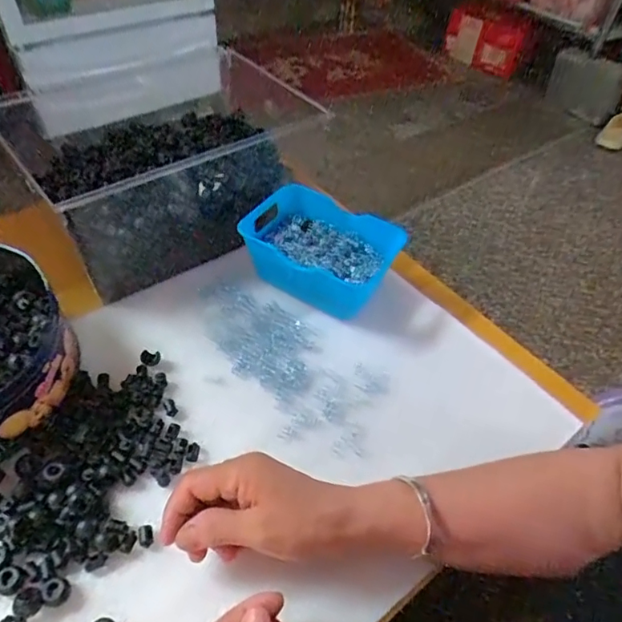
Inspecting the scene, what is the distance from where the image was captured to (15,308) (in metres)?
0.47

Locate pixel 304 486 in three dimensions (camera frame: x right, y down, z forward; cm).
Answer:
(-0.4, 12.0, 34.7)

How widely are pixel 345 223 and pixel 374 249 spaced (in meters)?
0.05

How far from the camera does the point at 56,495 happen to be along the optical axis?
0.37 metres

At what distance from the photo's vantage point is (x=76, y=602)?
34.2cm

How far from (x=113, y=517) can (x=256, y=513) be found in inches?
4.84

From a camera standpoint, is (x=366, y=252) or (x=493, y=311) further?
(x=493, y=311)

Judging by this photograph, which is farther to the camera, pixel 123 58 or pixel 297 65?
pixel 123 58

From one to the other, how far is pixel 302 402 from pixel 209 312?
0.14 meters

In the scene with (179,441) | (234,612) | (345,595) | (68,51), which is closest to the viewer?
(234,612)

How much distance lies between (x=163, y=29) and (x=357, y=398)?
126.3 cm

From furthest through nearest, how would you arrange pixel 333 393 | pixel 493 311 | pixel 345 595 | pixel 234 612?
1. pixel 493 311
2. pixel 333 393
3. pixel 345 595
4. pixel 234 612

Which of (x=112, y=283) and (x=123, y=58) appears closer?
(x=112, y=283)

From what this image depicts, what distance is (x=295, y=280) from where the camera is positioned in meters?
0.51

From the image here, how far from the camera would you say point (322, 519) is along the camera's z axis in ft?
1.09

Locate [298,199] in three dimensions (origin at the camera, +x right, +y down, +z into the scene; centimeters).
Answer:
(-1.4, -12.2, 55.5)

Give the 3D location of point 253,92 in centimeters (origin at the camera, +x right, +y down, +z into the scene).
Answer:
(-7.0, -26.7, 62.1)

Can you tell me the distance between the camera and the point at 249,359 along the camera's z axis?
0.48 m

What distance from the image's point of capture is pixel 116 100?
1.48 m

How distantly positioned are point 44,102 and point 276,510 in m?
1.55

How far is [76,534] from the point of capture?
361mm

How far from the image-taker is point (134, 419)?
1.396 feet
